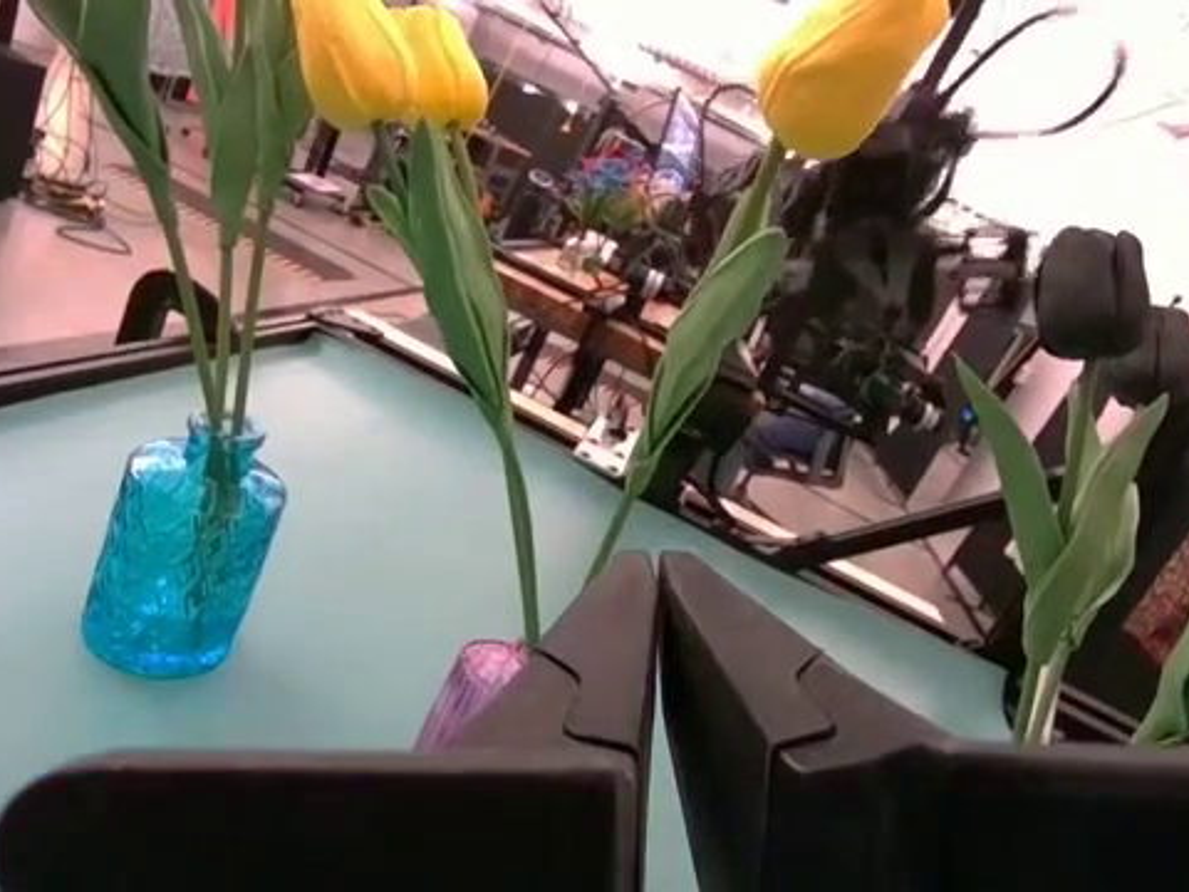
(1) Which arrow key, left or right, moves a cursor on this image from the blue vase at x=199, y=504 toward the pink vase at x=491, y=660?
Solution: Right.
(2) If you stuck a marker halfway between the blue vase at x=199, y=504 and the pink vase at x=491, y=660, which side of the marker would the pink vase at x=491, y=660 be on, left or right?
Solution: Right.
